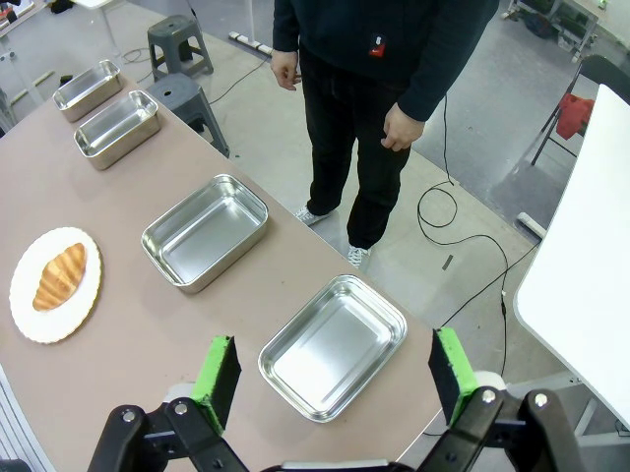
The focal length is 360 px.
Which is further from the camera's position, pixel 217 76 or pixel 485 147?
pixel 217 76

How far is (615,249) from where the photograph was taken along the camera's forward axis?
599mm

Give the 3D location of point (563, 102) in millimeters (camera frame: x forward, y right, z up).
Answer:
(1537, 1389, 787)

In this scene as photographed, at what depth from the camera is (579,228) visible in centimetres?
61.9

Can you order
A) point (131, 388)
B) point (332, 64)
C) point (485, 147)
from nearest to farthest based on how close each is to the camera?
point (131, 388) < point (332, 64) < point (485, 147)

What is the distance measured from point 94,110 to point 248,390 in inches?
29.91

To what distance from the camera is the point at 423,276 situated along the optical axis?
151.7cm

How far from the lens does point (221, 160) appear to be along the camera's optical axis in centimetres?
64.4

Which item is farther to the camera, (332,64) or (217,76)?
(217,76)

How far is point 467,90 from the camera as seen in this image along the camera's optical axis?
2.180 metres

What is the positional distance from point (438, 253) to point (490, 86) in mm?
1560

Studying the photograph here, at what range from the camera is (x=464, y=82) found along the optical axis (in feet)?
7.310

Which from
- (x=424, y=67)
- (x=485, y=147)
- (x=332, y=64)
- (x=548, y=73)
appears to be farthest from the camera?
(x=548, y=73)

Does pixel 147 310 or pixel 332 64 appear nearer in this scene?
pixel 147 310

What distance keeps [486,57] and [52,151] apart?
9.936ft

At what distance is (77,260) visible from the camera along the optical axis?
51.0 centimetres

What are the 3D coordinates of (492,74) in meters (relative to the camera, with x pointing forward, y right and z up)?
(2.317, 1.380, 1.319)

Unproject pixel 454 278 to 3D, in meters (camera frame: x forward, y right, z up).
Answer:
(1.517, 0.625, -0.161)

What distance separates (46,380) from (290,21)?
0.925 m

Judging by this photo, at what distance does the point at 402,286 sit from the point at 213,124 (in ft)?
3.794

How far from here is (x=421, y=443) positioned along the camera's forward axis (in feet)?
3.994

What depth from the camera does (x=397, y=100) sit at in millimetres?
739

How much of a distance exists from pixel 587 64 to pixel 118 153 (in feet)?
7.191
